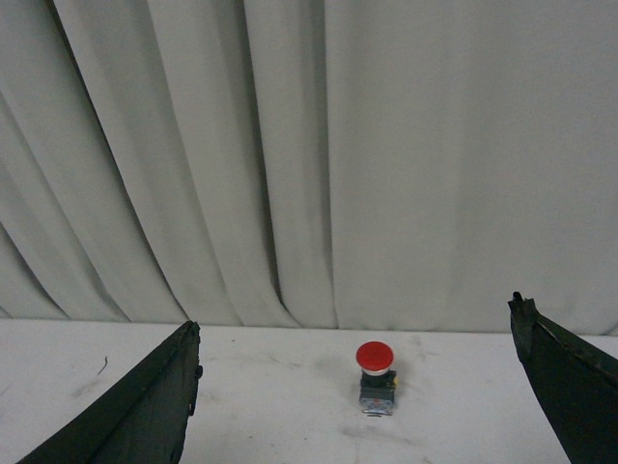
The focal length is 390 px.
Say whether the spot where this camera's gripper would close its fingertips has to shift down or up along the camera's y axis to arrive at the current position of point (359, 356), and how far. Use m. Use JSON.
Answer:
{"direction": "down", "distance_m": 0.099}

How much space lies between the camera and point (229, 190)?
41.6 centimetres

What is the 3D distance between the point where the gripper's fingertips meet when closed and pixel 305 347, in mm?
440

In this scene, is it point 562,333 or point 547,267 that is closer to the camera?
point 562,333

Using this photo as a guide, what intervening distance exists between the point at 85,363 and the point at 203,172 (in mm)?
352

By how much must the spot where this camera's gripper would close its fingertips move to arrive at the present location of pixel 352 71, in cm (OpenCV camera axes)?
(3.0, -16.6, 23.2)

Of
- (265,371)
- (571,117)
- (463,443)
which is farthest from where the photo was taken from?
(265,371)

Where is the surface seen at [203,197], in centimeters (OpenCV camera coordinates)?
(-11.9, -4.4, 42.9)

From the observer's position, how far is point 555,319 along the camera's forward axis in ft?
1.50

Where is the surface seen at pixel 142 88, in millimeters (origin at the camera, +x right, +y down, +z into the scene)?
(-168, -149, 383)

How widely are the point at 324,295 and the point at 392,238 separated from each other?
4.97 inches

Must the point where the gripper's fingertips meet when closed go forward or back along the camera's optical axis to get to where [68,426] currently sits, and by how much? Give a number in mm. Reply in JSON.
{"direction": "back", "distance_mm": 35}

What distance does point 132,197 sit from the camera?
44.9 centimetres

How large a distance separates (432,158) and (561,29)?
0.447 ft

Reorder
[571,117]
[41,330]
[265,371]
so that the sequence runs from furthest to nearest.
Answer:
[41,330], [265,371], [571,117]

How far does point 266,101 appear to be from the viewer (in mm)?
358

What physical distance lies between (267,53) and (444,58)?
150 mm

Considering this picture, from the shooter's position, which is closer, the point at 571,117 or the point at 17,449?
the point at 571,117

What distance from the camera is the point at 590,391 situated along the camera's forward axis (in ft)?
0.25

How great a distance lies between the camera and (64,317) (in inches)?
25.31

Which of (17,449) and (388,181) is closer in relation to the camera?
(388,181)

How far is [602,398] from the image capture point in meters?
0.07

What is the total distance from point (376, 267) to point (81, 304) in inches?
18.65

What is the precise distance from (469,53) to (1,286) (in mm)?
735

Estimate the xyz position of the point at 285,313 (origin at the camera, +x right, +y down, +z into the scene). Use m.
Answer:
(-0.034, 0.106, 0.531)

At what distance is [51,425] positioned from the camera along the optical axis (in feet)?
1.50

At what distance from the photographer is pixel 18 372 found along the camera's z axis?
546 mm
